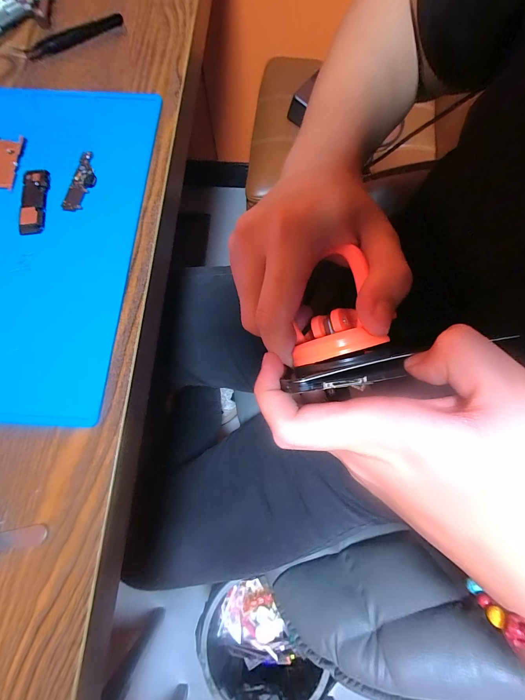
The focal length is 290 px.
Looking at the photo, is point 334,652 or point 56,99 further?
point 334,652

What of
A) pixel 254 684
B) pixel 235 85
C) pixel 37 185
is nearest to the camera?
pixel 37 185

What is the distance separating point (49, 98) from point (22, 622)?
442 mm

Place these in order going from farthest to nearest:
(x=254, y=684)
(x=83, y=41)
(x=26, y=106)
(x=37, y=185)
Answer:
(x=254, y=684)
(x=83, y=41)
(x=26, y=106)
(x=37, y=185)

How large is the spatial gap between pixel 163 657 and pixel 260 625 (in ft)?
1.323

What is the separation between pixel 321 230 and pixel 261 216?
3.2 cm

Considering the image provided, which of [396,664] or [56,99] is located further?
[396,664]

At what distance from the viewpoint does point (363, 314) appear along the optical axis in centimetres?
13.8

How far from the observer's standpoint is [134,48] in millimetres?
328

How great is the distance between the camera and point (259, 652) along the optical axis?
2.072 feet

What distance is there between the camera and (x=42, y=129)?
0.937 feet

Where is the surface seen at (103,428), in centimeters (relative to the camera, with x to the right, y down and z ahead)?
(-11.6, 5.7, 21.4)

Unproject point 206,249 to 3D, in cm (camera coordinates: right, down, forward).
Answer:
(-24.4, -43.7, 128.1)

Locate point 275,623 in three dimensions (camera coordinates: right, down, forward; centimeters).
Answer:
(2.8, 59.5, 63.9)

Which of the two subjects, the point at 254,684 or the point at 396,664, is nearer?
the point at 396,664

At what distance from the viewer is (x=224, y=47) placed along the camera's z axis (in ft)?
2.278

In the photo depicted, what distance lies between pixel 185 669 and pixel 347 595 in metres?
0.752

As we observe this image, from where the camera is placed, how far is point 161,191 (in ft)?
0.888

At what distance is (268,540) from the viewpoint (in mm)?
394

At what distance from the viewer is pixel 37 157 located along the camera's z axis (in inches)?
10.81

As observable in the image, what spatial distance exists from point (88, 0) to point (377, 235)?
1.698 ft

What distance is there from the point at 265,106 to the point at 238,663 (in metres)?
1.238

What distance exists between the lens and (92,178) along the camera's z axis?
0.270 metres
